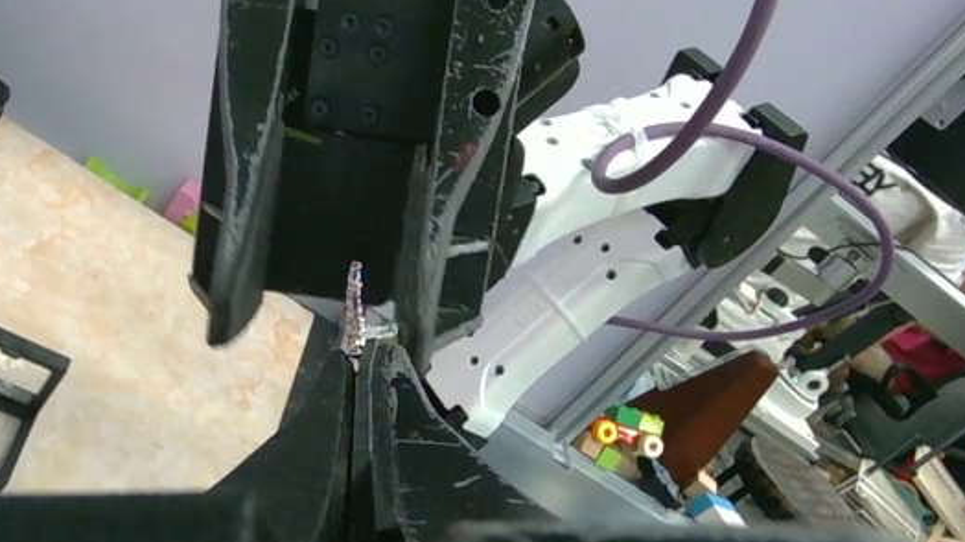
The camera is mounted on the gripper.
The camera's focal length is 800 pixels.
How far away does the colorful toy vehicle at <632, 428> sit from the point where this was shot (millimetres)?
about 967 millimeters
